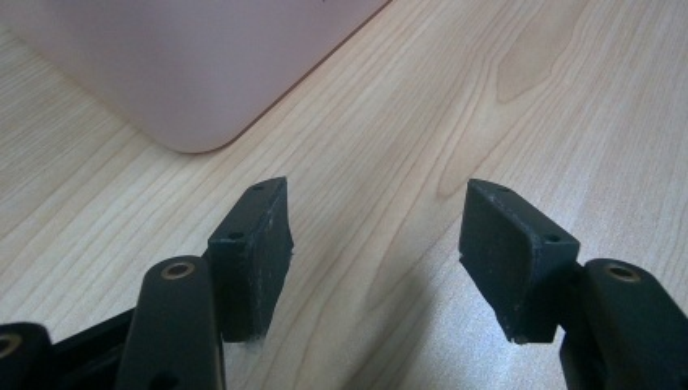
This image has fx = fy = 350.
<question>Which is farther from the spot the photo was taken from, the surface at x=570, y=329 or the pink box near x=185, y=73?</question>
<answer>That's the pink box near x=185, y=73.</answer>
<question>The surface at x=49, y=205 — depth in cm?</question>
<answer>The camera is 13.2 centimeters from the surface at x=49, y=205.</answer>
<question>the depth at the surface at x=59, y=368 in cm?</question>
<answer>The depth is 5.8 centimeters.</answer>
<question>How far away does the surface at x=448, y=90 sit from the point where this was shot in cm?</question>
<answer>16.2 centimeters from the camera.</answer>
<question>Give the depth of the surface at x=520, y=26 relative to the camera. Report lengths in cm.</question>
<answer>Depth: 18.3 centimeters.</answer>
